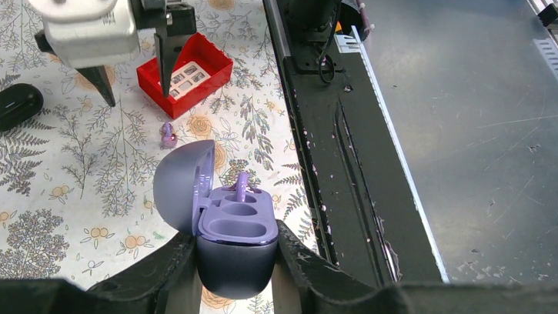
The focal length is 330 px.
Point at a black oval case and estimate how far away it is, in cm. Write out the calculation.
Pixel: (12, 105)
Opposite edges: (1, 91), (18, 124)
Span in pixels = sqrt((18 - 1)^2 + (124 - 91)^2) = 37 px
Physical span ≈ 3.8 cm
Distance from the camera = focal length * physical span / span in pixels = 330 * 3.8 / 37 = 33.9 cm
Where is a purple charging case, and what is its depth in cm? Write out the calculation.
Pixel: (225, 214)
Opposite edges: (179, 147), (265, 286)
Span in pixels = sqrt((265 - 179)^2 + (286 - 147)^2) = 163 px
Physical span ≈ 5.6 cm
Distance from the camera = focal length * physical span / span in pixels = 330 * 5.6 / 163 = 11.3 cm
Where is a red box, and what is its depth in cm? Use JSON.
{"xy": [200, 51], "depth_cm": 42.5}
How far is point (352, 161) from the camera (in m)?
0.414
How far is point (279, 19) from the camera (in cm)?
48.9
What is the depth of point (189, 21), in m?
0.219
